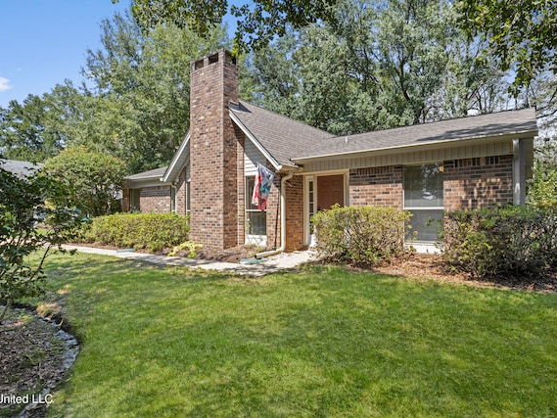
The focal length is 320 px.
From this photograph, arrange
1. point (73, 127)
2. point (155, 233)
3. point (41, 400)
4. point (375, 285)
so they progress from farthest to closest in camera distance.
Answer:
1. point (73, 127)
2. point (155, 233)
3. point (375, 285)
4. point (41, 400)

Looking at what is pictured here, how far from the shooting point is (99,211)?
54.7 feet

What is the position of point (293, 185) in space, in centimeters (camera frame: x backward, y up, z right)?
(-1052, 76, 48)

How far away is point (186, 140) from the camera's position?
40.2 ft

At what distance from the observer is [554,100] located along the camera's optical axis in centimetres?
2084

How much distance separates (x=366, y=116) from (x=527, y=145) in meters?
13.6

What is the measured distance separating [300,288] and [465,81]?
19.4 m

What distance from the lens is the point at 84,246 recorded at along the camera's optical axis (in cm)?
1296

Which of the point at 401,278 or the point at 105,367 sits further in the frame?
the point at 401,278

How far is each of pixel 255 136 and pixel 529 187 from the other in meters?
16.8

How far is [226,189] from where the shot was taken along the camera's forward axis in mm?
10602

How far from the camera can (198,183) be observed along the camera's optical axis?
1121cm

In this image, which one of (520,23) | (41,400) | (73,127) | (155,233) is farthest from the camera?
(73,127)

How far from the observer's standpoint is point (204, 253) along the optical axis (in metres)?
10.2

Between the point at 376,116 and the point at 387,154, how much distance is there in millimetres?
13131

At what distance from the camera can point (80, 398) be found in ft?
8.91

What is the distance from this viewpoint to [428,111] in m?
22.3

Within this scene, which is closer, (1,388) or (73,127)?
(1,388)

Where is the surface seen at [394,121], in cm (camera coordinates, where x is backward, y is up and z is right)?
(-2025, 544, 722)

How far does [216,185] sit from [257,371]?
8.16 m

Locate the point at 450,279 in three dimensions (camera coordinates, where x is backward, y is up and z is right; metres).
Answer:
(-6.25, -1.36, 3.33)

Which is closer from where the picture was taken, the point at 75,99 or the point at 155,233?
the point at 155,233

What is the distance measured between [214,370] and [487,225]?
5398 millimetres
